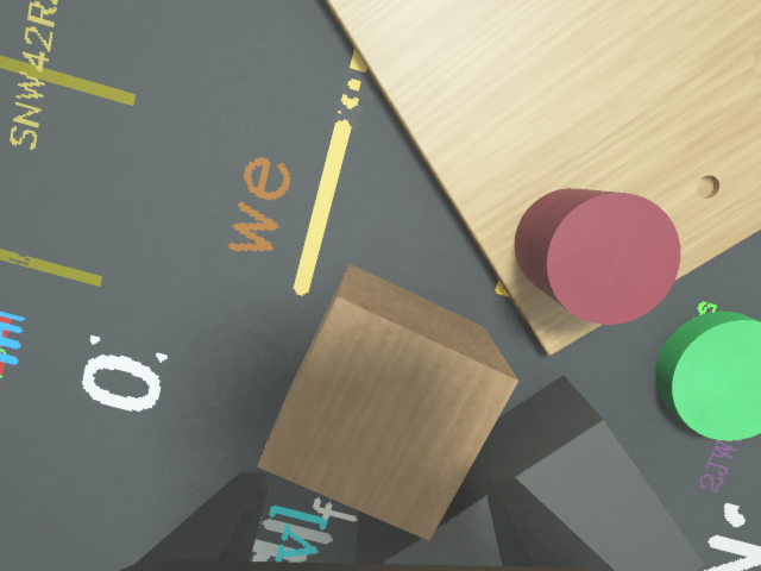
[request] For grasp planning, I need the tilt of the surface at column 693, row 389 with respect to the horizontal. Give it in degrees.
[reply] 0
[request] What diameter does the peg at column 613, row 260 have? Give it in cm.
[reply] 3.3
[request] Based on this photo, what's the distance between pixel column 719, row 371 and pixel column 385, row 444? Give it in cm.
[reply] 11.4
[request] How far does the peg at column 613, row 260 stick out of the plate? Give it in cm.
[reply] 3.5
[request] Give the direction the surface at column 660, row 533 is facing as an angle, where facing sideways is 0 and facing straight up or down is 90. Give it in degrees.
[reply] 90
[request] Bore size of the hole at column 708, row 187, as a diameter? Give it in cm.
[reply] 0.7
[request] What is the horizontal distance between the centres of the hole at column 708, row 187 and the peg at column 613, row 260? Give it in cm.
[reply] 4.5
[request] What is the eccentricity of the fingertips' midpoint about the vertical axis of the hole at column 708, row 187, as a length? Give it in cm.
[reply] 11.6
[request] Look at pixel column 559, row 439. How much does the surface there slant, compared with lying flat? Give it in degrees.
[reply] 89
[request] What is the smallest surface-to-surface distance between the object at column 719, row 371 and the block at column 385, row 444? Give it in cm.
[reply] 6.1
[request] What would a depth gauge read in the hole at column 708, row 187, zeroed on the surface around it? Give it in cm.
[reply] 0.3
